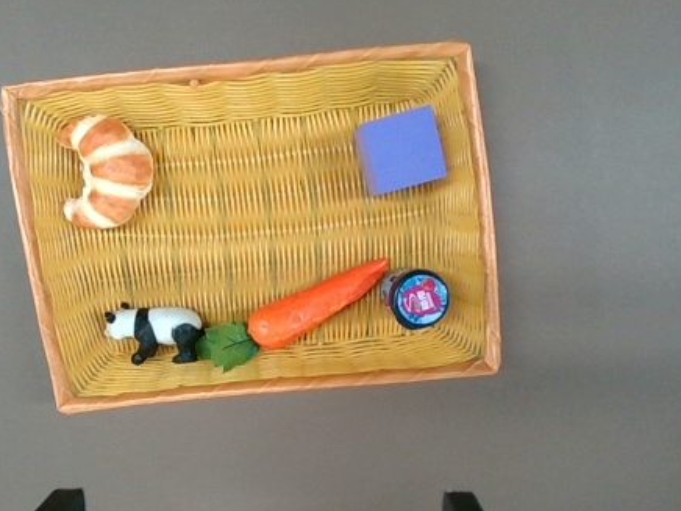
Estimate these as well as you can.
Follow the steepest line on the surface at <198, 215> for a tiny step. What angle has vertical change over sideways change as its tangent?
1°
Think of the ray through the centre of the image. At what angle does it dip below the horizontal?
85°
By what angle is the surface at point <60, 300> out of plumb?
23°
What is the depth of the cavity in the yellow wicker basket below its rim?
6.2 centimeters
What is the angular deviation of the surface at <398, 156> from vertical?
88°
